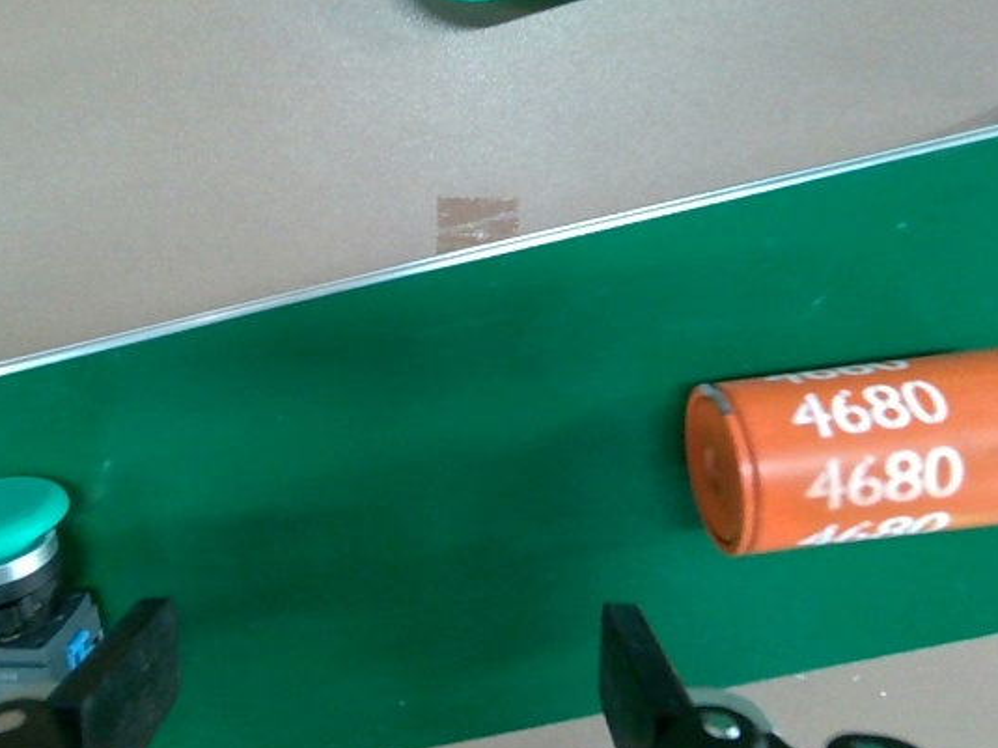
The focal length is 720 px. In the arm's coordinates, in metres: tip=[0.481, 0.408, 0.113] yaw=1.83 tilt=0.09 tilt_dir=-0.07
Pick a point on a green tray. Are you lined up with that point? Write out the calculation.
Green tray: at (390, 485)
Where the gripper would land: (408, 532)
Offset right in the picture ≈ -0.004 m
Offset up in the picture ≈ 0.015 m
Picture right, in the arm's axes = (cos(yaw), sin(yaw)) = (cos(1.83), sin(1.83)) = (-0.256, 0.967)
Picture up, in the arm's axes = (-sin(yaw), cos(yaw)) = (-0.967, -0.256)
Move = offset right · picture right + offset up · picture up = -0.004 · (-0.256, 0.967) + 0.015 · (-0.967, -0.256) = (-0.013, -0.008) m
Goal = tip + move = (0.481, 0.408) + (-0.013, -0.008) = (0.468, 0.400) m
Distance to move = √((-0.013)² + (-0.008)²) = 0.015 m
Lined up (within 0.02 m)? 0.015 < 0.02, so yes
